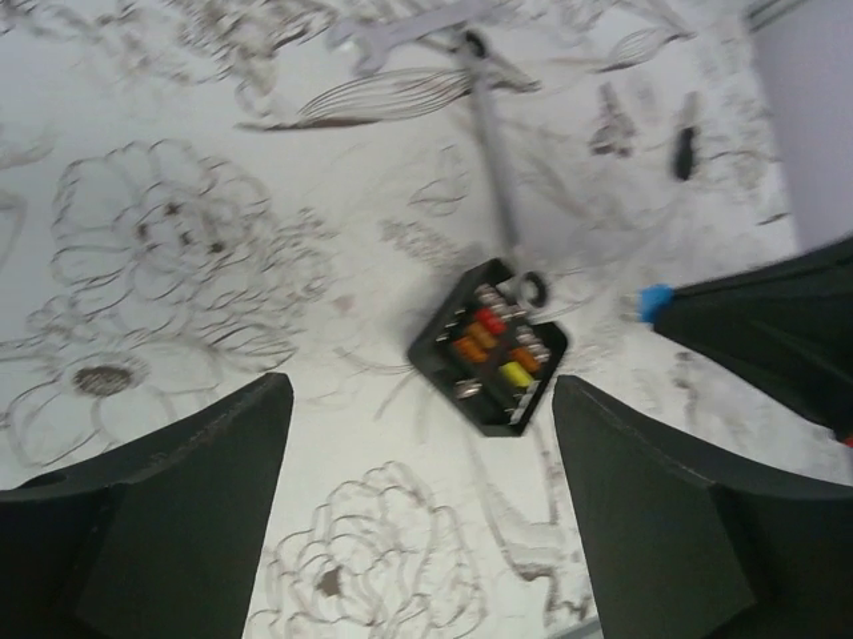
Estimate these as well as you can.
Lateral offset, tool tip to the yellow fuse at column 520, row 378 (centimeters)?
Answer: right 6.6
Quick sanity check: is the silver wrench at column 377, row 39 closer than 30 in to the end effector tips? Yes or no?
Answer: Yes.
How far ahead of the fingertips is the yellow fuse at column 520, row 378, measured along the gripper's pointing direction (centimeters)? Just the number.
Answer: 10.3
